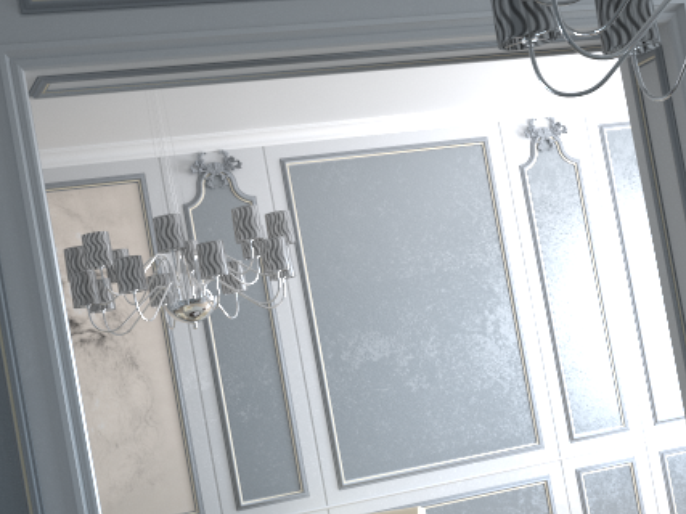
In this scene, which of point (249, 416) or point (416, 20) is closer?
point (416, 20)

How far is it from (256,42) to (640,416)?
513cm

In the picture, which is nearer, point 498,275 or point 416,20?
point 416,20

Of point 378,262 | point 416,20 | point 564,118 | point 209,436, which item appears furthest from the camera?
point 564,118

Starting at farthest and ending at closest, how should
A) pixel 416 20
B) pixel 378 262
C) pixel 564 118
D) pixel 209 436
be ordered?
pixel 564 118 → pixel 378 262 → pixel 209 436 → pixel 416 20

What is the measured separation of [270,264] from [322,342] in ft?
6.29

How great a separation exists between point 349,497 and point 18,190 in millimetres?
4377

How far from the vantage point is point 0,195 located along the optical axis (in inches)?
144

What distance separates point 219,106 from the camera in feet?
23.3

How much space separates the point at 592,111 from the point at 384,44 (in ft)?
15.5

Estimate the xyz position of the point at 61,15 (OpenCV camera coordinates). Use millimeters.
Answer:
(-735, -629, 3795)

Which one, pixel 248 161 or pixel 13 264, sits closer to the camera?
pixel 13 264

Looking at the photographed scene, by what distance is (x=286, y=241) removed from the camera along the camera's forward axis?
6136 millimetres

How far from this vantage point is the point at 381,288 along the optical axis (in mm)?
7975

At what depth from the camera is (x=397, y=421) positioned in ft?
25.8

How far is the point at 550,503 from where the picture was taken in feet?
26.7

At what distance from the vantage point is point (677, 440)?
851cm

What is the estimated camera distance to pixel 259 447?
7.57m

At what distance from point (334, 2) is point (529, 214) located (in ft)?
14.6

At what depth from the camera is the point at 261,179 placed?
7.82 metres

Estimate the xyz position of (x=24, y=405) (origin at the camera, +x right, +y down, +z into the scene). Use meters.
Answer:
(-0.80, 0.38, 3.59)

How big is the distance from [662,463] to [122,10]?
5.55m

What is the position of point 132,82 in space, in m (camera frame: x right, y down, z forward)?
(-0.59, -0.49, 4.07)
